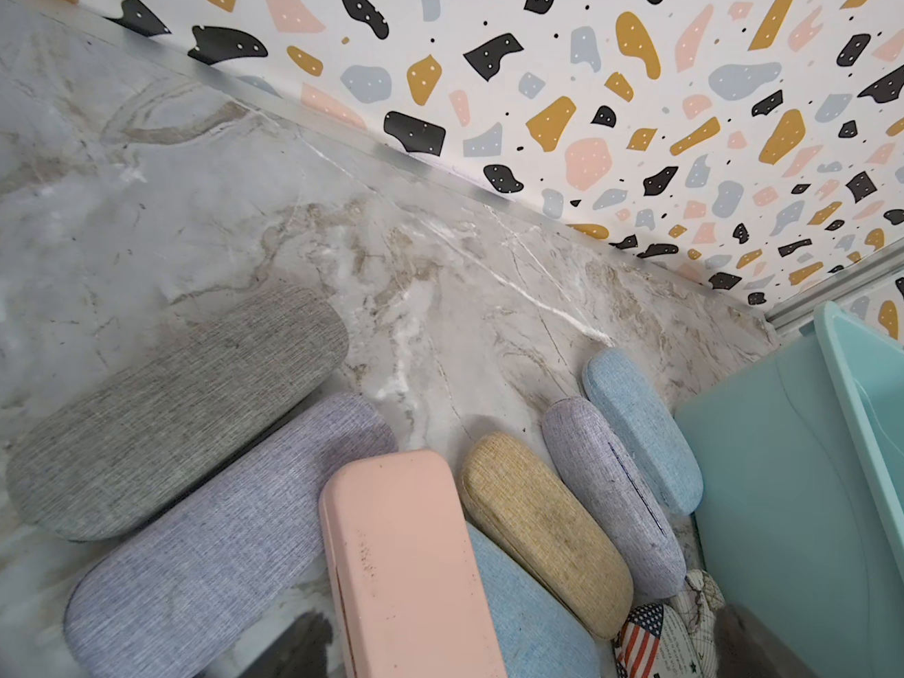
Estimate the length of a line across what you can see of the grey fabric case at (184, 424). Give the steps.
Actual span ~ 5.6 cm
Edge pixels: (147, 363), (212, 470)
Span in the image = sqrt((212 - 147)**2 + (470 - 363)**2) = 125 px
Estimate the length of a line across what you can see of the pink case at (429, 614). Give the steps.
Actual span ~ 7.1 cm
Edge pixels: (343, 629), (487, 604)
Span in the image = sqrt((487 - 343)**2 + (629 - 604)**2) = 146 px
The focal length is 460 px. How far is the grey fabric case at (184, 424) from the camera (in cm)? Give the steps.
Depth = focal length * actual span / span in the image = 460 * 5.6 / 125 = 20.6 cm
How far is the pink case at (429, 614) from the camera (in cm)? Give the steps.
Depth = focal length * actual span / span in the image = 460 * 7.1 / 146 = 22.4 cm
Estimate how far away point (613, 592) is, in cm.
32.7
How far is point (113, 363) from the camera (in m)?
0.237
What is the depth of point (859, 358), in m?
0.486
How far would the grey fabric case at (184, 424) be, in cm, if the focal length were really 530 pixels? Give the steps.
Depth = focal length * actual span / span in the image = 530 * 5.6 / 125 = 23.7 cm
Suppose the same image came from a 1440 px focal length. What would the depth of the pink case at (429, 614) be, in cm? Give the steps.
Depth = focal length * actual span / span in the image = 1440 * 7.1 / 146 = 70.0 cm
